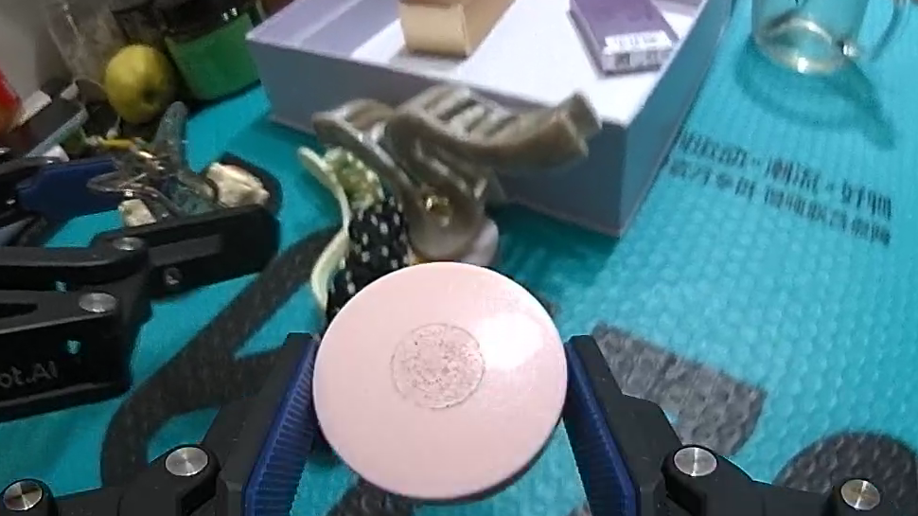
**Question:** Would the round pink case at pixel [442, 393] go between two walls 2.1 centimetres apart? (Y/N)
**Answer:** N.

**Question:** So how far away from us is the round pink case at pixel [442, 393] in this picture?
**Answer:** Around 10.2 centimetres.

